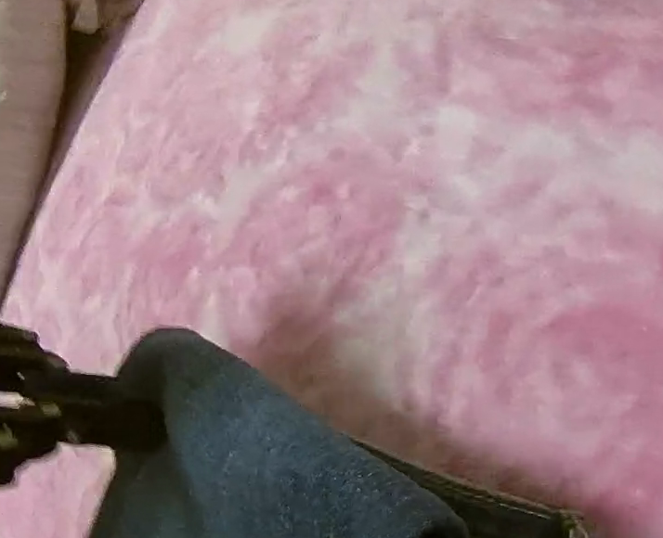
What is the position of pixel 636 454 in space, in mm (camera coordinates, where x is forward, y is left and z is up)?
(164, -80, -47)

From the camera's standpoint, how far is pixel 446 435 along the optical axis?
21.6cm

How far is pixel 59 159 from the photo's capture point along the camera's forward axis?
732mm

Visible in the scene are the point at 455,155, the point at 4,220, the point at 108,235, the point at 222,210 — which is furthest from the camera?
the point at 4,220

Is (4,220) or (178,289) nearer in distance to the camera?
(178,289)

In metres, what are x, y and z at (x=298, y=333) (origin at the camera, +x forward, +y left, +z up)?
(0.292, 0.014, -0.027)

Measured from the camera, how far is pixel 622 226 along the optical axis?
18.9 centimetres

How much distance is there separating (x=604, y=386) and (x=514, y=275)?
0.164 ft

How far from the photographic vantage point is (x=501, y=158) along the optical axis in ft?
0.77

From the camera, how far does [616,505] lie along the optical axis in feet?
0.54

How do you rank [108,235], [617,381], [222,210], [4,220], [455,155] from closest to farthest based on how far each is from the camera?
[617,381] → [455,155] → [222,210] → [108,235] → [4,220]

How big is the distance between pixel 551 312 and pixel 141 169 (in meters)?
0.38

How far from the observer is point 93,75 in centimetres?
73.9

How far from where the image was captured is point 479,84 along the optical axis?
25.6 centimetres

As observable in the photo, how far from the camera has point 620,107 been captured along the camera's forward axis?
7.91 inches

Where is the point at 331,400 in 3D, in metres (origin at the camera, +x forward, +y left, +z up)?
(0.264, 0.000, -0.050)

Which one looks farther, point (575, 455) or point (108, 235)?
point (108, 235)

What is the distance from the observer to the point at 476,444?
20.5cm

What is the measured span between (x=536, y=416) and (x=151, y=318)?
27.9cm

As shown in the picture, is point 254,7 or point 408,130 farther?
point 254,7

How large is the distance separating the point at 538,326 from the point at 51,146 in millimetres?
701

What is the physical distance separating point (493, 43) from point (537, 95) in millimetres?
39

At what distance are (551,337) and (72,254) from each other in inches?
19.19
